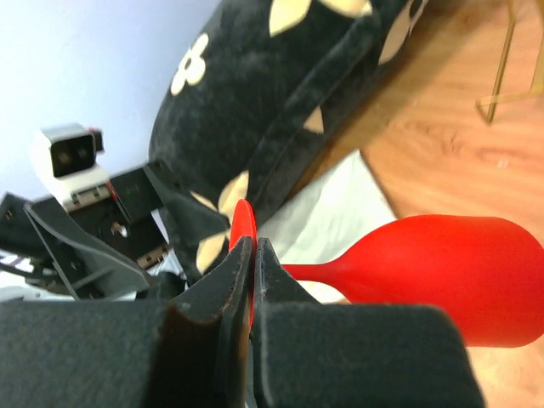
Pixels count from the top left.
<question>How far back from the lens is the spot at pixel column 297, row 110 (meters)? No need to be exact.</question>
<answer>0.46 meters, roughly.</answer>
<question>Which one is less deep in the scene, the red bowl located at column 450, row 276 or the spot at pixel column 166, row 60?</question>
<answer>That's the red bowl located at column 450, row 276.</answer>
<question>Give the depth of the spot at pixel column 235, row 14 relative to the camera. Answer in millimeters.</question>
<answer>That's 478 millimeters.</answer>
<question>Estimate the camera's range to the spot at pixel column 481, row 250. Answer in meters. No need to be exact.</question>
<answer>About 0.17 meters.</answer>
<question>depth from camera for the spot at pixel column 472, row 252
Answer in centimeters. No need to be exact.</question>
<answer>17 centimeters from the camera.</answer>
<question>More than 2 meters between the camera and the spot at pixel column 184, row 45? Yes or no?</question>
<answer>No</answer>
